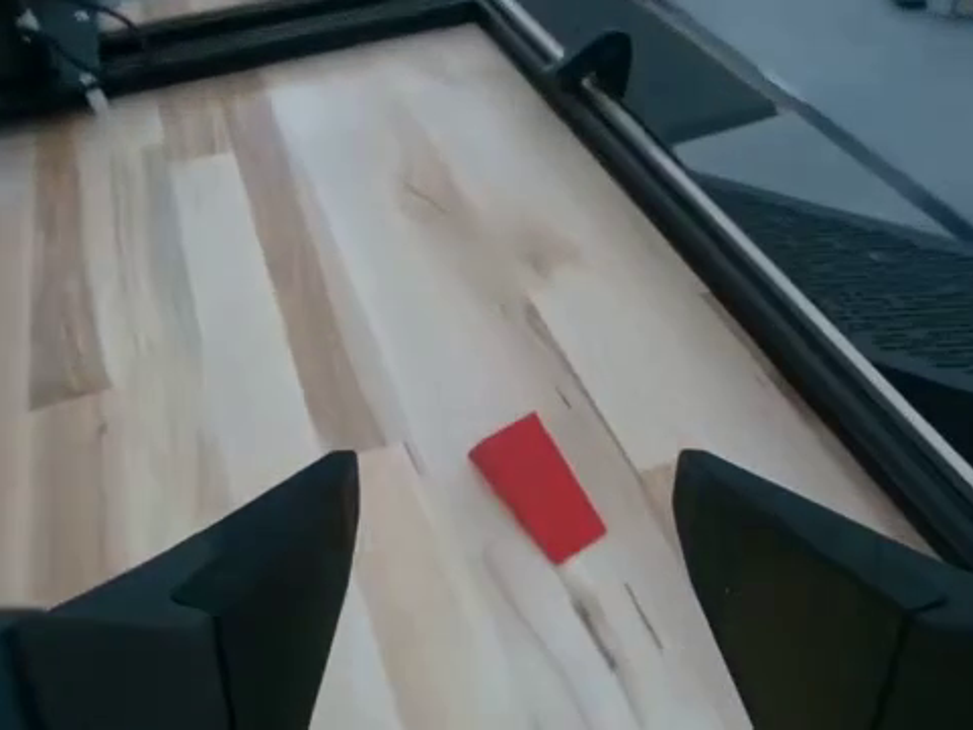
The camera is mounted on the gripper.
* **fingertips → the red block:** 17 cm.
